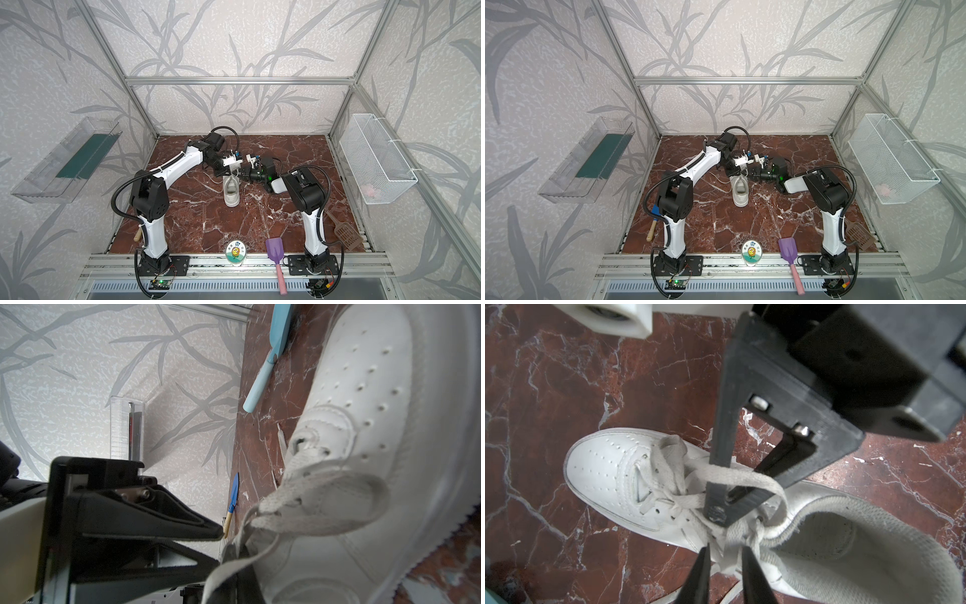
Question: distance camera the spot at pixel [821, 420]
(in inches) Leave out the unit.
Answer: 2.8

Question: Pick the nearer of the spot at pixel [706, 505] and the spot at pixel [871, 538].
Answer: spot at pixel [706, 505]

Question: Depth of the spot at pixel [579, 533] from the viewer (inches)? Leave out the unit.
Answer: 7.9

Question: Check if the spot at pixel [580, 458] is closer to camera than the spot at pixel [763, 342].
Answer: nope

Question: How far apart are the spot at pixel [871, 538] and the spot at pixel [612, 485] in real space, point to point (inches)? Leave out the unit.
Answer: 7.9

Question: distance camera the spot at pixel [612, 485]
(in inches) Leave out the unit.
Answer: 5.5

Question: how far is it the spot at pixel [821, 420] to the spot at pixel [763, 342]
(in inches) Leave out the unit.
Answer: 1.4

